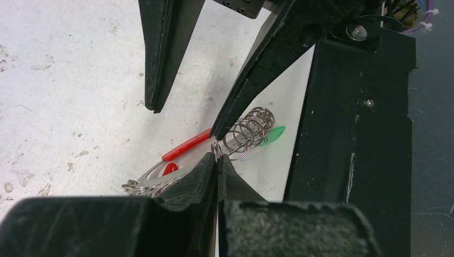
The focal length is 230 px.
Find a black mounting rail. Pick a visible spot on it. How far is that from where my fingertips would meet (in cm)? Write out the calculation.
Where the fingertips would meet: pixel (217, 157), depth ≈ 14.9 cm
Black mounting rail: pixel (353, 134), depth ≈ 27.1 cm
Forward = object depth − fingertip depth = 27.1 − 14.9 = 12.2 cm
Right of the fingertips ≈ 15.6 cm
Down from the fingertips ≈ -1.4 cm
Straight-line distance = √(forward² + right² + down²) = √(12.2² + 15.6² + (-1.4)²) = 19.9 cm
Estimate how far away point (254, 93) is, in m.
0.116
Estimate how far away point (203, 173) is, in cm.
10.4
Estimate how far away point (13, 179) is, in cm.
22.2
